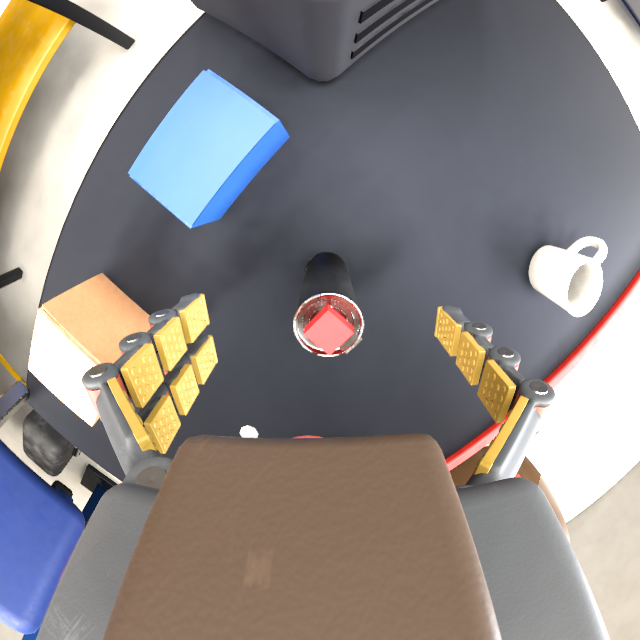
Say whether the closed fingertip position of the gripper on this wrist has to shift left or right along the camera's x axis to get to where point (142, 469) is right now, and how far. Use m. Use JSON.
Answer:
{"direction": "left", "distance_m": 0.040}

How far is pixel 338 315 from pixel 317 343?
20mm

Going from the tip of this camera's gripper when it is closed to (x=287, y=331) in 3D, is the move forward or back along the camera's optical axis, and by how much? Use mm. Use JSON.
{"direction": "forward", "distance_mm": 145}

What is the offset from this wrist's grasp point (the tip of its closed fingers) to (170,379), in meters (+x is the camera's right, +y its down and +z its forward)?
(-0.072, 0.025, -0.039)

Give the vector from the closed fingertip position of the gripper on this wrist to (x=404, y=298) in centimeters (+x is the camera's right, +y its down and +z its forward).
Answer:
(8.3, -2.5, 12.9)

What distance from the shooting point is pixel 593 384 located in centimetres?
151.1

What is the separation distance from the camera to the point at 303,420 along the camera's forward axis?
1.196 ft

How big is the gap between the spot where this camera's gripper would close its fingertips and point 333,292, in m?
0.020

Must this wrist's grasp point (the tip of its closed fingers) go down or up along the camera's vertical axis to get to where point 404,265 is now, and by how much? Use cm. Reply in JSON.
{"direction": "up", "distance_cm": 5.6}

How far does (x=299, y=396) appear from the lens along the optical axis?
1.144ft

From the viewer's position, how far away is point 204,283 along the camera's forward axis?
293 millimetres

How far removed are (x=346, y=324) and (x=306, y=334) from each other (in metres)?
0.023

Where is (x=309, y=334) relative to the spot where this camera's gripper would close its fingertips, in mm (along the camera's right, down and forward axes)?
(-7, 5, 2)

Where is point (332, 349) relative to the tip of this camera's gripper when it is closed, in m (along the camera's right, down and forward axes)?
(0.006, 0.014, 0.006)

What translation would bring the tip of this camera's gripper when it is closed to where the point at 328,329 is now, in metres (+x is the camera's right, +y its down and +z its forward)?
(0.003, 0.002, 0.000)

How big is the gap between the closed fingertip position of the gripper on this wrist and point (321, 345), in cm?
1.3

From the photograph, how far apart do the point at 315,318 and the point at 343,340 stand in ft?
0.066

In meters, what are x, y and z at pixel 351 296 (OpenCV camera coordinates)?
(0.019, -0.014, 0.185)

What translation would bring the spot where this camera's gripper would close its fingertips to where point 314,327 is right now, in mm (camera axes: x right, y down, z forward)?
(-5, 1, 0)

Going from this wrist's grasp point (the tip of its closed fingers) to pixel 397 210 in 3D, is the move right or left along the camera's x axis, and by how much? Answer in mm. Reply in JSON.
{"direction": "right", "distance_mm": 70}
